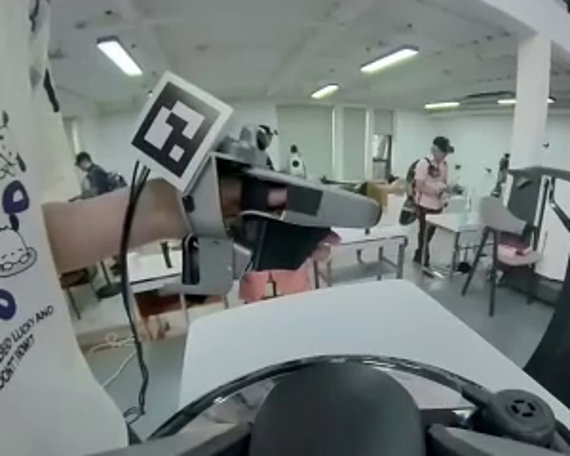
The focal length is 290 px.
Between pixel (x=270, y=356) and pixel (x=261, y=21), what's closest to the camera?

pixel (x=270, y=356)

At what distance from the camera does pixel (x=519, y=263) appear?

about 179.2 centimeters

How far away does pixel (x=371, y=341) sit from the point where this was shot?

about 57.2 centimeters

how far away is pixel (x=519, y=263) from pixel (x=198, y=337)

about 234.2 centimeters

